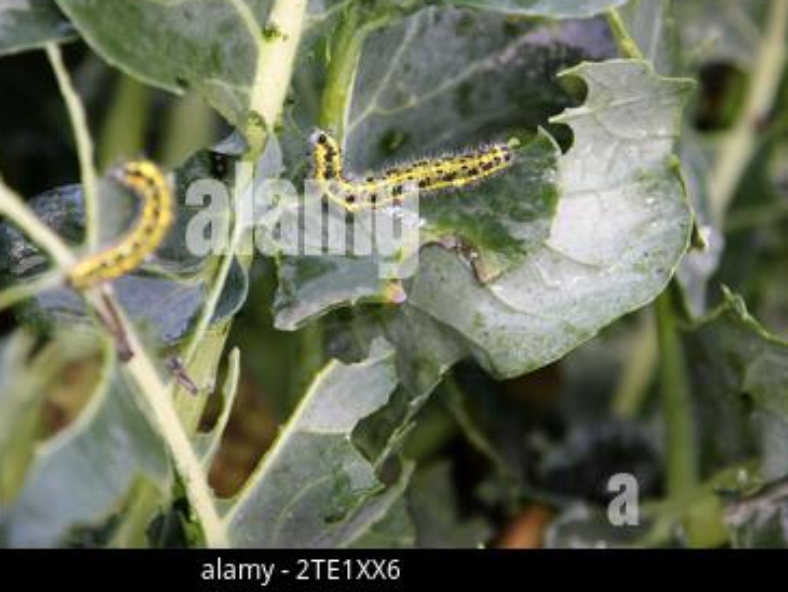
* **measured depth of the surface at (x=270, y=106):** 419 millimetres
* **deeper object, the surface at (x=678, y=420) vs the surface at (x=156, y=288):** the surface at (x=678, y=420)
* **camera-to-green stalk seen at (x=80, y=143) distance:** 355 millimetres
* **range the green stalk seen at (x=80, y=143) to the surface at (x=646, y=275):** 123 millimetres
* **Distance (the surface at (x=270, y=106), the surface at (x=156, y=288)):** 44 millimetres
